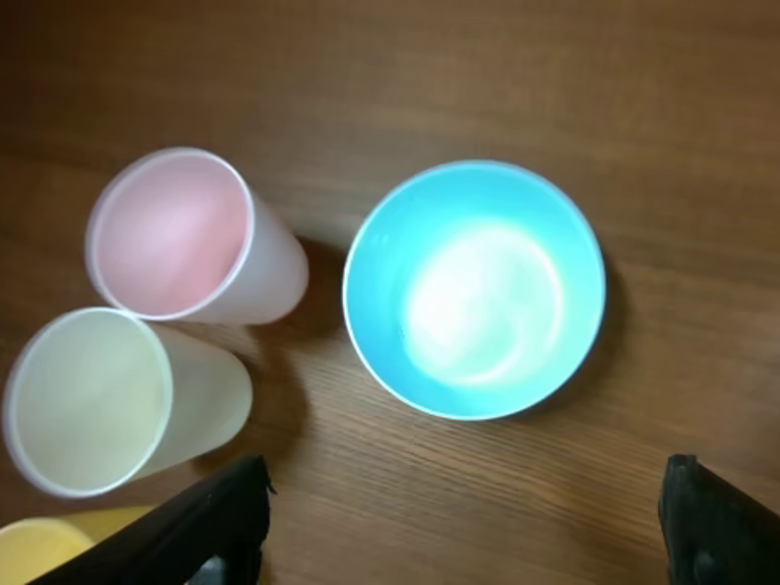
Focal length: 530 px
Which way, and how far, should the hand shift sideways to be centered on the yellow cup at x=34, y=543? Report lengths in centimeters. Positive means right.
-17.6
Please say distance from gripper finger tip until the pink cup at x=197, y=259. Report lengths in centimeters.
24.6
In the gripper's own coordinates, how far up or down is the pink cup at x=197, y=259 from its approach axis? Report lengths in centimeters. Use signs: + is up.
-3.7
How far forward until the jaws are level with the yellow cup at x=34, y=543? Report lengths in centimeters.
7.5
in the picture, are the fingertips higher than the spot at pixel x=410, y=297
no
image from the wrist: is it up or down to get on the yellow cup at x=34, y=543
down
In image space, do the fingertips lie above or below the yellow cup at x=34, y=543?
above
